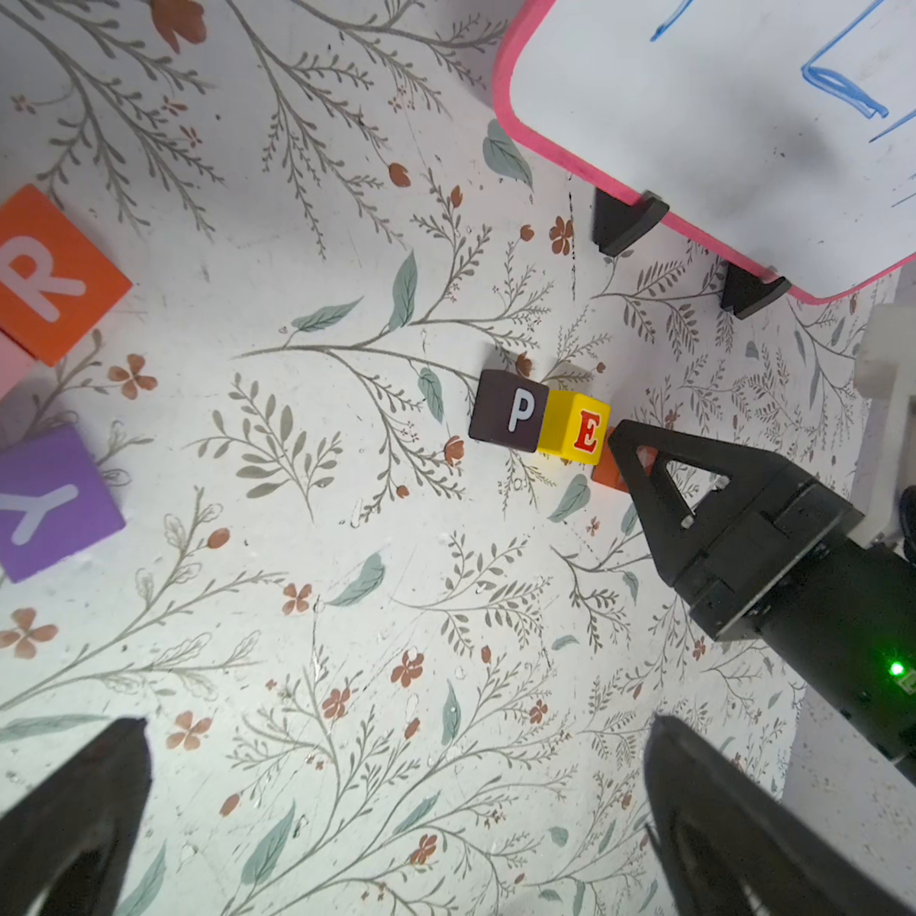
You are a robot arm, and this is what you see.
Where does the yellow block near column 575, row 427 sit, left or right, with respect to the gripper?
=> Right, judging by the image.
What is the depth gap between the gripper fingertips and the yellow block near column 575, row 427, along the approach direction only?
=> 6.2 in.
